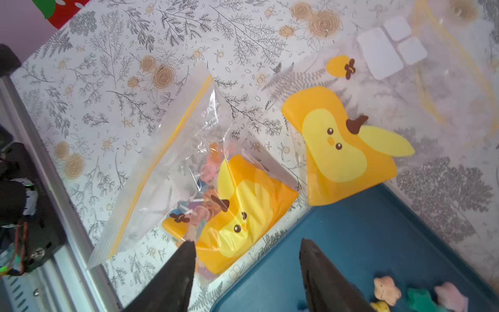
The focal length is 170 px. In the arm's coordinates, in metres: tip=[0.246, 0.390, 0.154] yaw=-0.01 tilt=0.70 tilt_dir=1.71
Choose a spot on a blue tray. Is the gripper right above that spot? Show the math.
Blue tray: at (371, 236)
Where the gripper would land: (258, 225)
Error right in the picture ~ 0.130 m
Error up in the picture ~ -0.014 m
Picture right, in the arm's axes = (cos(yaw), sin(yaw)) = (cos(-0.01), sin(-0.01)) = (1.000, -0.010)
Picture up, in the arm's axes = (-sin(yaw), cos(yaw)) = (0.010, 1.000)
Move = error right * picture right + error up * picture up = 0.130 * (1.000, -0.010) + (-0.014) * (0.010, 1.000) = (0.130, -0.015) m
Goal = tip + move = (0.246, 0.390) + (0.130, -0.015) = (0.376, 0.375) m
Length of the move = sqrt(0.130**2 + (-0.015)**2) = 0.131 m
Lined up (within 0.02 m)? 0.131 >= 0.02, so no
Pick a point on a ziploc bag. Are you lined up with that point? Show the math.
Ziploc bag: at (397, 80)
Where the gripper would land: (258, 225)
Error right in the picture ~ 0.185 m
Error up in the picture ~ 0.171 m
Picture right, in the arm's axes = (cos(yaw), sin(yaw)) = (cos(-0.01), sin(-0.01)) = (1.000, -0.010)
Picture up, in the arm's axes = (-sin(yaw), cos(yaw)) = (0.010, 1.000)
Move = error right * picture right + error up * picture up = 0.185 * (1.000, -0.010) + 0.171 * (0.010, 1.000) = (0.187, 0.169) m
Goal = tip + move = (0.246, 0.390) + (0.187, 0.169) = (0.433, 0.559) m
Length of the move = sqrt(0.187**2 + 0.169**2) = 0.252 m
Lined up (within 0.02 m)? 0.252 >= 0.02, so no
